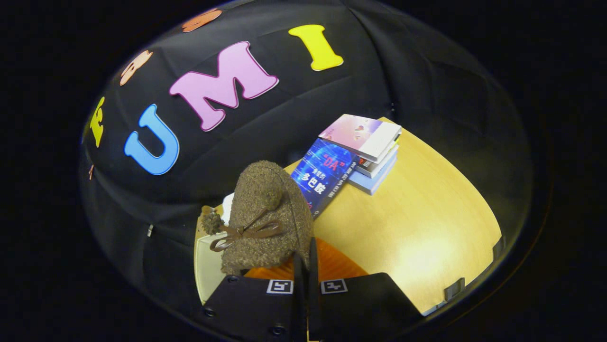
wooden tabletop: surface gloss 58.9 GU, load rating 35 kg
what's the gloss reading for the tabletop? 58.9 GU
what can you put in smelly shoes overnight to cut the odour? baking soda
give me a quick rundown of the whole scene A gripper is at the bottom of a round fisheye view, with a fuzzy brown item with a bow right by its jaws. Behind that is a light wooden table with a stack of books and a blue cover with white characters. Colourful cut-out letters are stuck on a black backdrop.
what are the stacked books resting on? the wooden table
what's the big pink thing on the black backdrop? It's a cut-out letter M.
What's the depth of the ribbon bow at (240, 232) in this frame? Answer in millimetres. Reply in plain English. Looking through the camera, the ribbon bow at (240, 232) is about 110 millimetres away.
